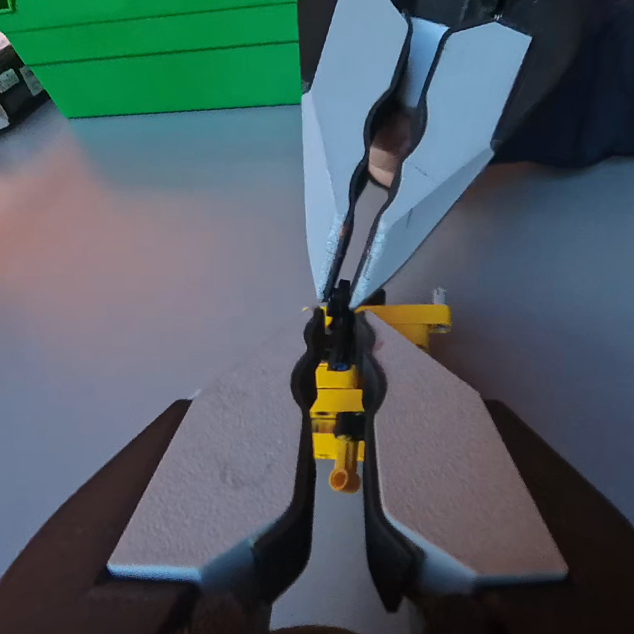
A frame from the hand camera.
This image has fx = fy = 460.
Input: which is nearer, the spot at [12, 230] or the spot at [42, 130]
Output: The spot at [12, 230]
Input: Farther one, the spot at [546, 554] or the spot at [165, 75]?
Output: The spot at [165, 75]
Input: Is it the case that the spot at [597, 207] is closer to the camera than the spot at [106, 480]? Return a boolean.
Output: False
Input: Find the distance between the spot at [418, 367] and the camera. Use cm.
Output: 10.3 centimetres
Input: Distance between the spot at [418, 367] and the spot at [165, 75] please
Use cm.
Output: 42.1 centimetres
